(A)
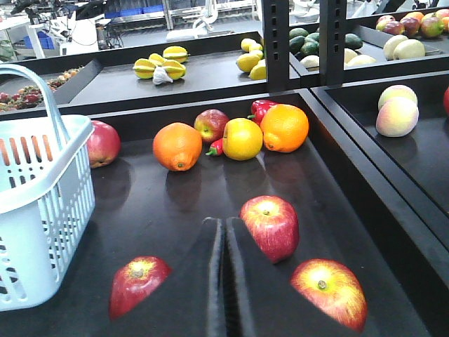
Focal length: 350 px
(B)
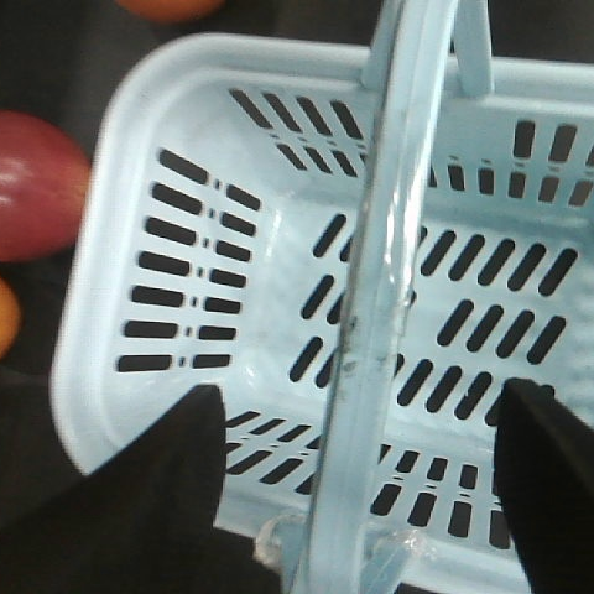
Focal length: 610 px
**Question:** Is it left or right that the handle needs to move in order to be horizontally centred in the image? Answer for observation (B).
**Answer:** left

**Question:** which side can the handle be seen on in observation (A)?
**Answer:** left

